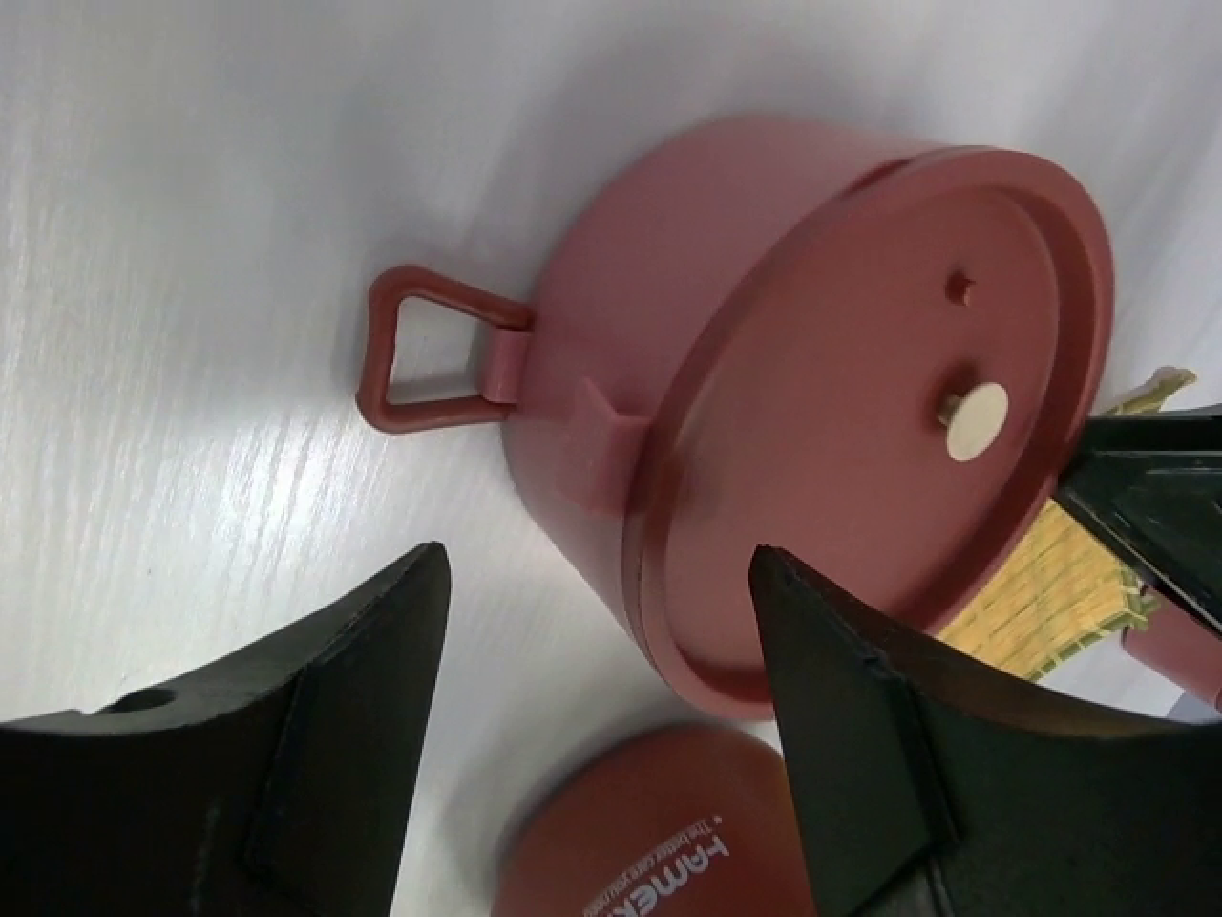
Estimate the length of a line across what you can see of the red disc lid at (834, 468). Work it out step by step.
Actual span ≈ 13.7 cm
Edges: (674, 683), (1059, 170)
Span in the image = √((1059 − 674)² + (683 − 170)²) = 641 px
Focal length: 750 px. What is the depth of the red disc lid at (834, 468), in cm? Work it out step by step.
Depth = focal length × actual span / span in the image = 750 × 13.7 / 641 = 16.0 cm
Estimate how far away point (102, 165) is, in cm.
13.0
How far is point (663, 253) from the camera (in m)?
0.151
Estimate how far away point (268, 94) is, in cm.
13.7
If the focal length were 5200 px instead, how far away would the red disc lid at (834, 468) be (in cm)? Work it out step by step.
Depth = focal length × actual span / span in the image = 5200 × 13.7 / 641 = 111.1 cm
